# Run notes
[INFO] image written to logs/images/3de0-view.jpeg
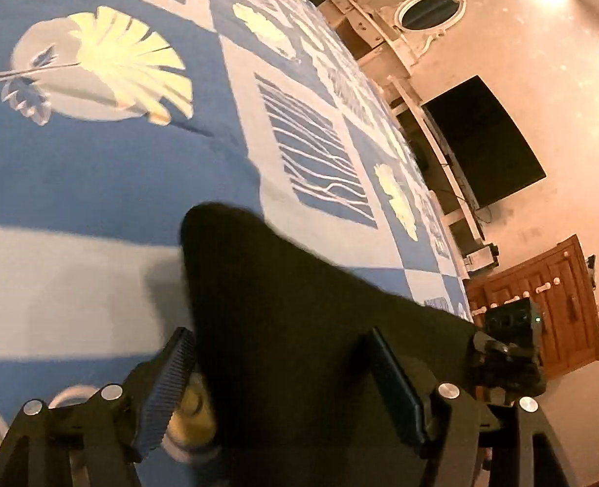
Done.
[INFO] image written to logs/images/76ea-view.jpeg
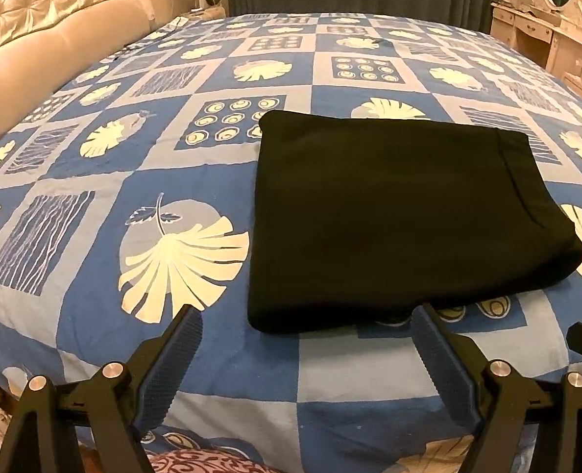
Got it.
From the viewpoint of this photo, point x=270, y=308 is 176 mm away.
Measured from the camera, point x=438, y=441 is 134 mm away.
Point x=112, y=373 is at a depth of 68 mm.
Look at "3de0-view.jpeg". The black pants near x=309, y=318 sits 111 mm from the camera.
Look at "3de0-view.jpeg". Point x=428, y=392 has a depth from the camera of 77 mm.
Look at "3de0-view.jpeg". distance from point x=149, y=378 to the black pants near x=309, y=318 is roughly 61 mm
